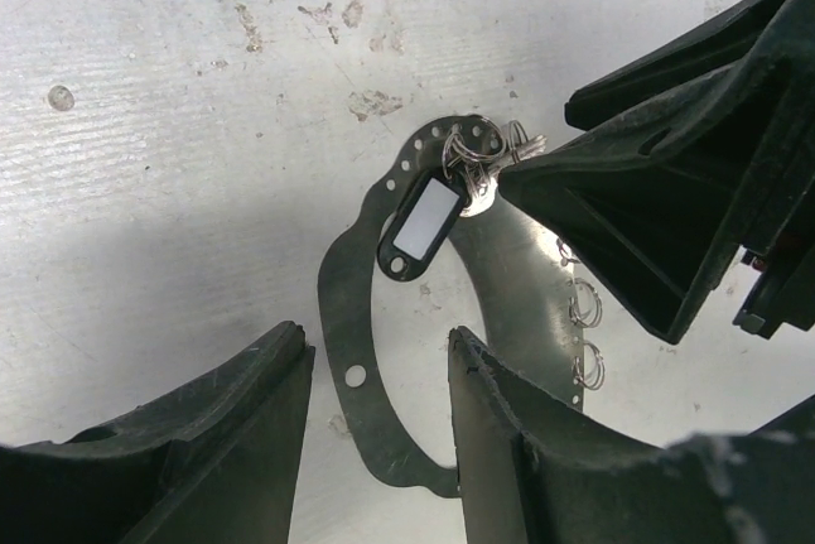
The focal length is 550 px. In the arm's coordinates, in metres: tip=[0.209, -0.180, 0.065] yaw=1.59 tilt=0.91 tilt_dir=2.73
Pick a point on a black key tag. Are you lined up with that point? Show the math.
Black key tag: pixel (432, 205)
Where the gripper would land, going straight down: (307, 306)
Offset right in the picture: about 0.051 m
Offset up in the picture: about 0.037 m
Picture right, in the arm's axes = (cos(yaw), sin(yaw)) = (cos(1.59), sin(1.59)) = (-0.019, 1.000)
Picture up, in the arm's axes = (-sin(yaw), cos(yaw)) = (-1.000, -0.019)
Move = offset right * picture right + offset up * picture up = 0.051 * (-0.019, 1.000) + 0.037 * (-1.000, -0.019) = (-0.038, 0.050) m
New position = tip + move = (0.209, -0.180) + (-0.038, 0.050) = (0.171, -0.130) m
Length of the move = sqrt((-0.038)^2 + 0.050^2) = 0.063 m
Lined up (within 0.02 m)? 0.063 >= 0.02, so no
